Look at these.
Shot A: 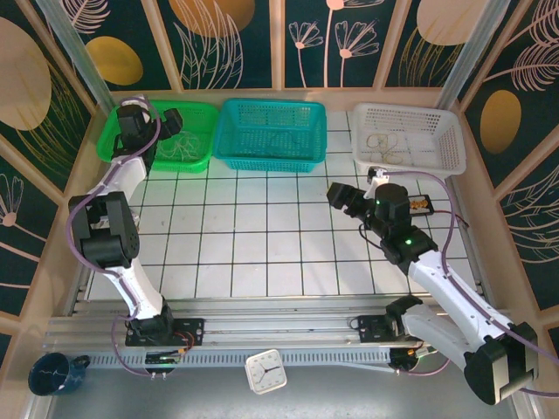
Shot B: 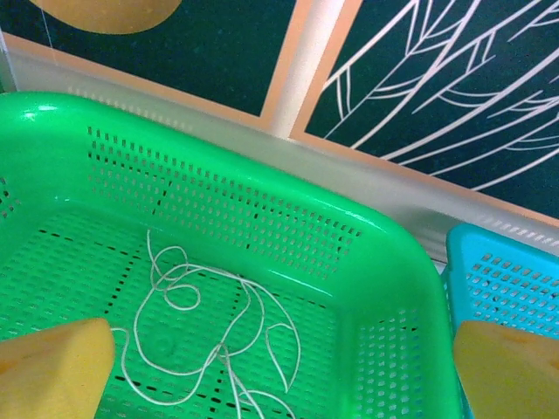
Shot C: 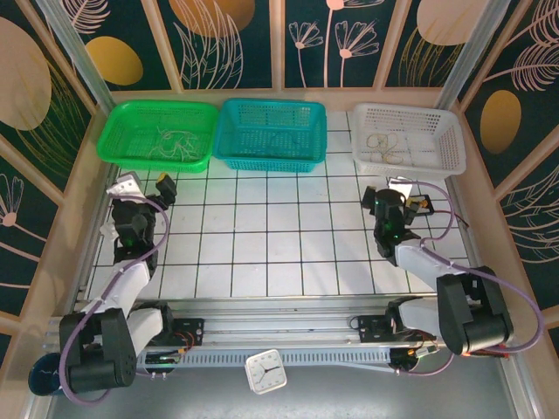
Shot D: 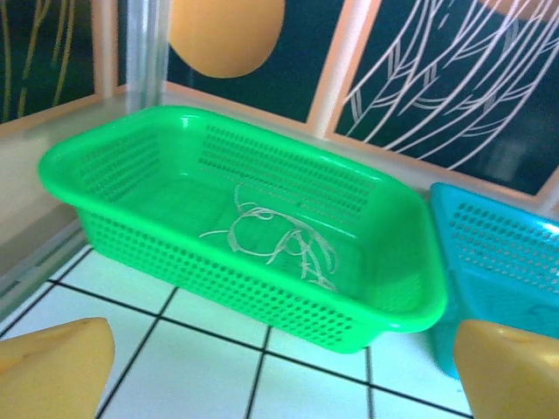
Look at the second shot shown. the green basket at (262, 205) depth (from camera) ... 30 cm.
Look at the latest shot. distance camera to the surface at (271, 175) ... 48 cm.
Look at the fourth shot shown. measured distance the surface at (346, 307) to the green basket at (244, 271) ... 8 cm.
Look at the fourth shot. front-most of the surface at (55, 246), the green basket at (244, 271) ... The green basket at (244, 271).
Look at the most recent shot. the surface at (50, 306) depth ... 29 cm.
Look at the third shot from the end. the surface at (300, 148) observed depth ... 32 cm.
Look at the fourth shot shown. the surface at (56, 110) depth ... 37 cm.
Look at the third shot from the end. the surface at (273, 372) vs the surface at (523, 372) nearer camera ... The surface at (523, 372).
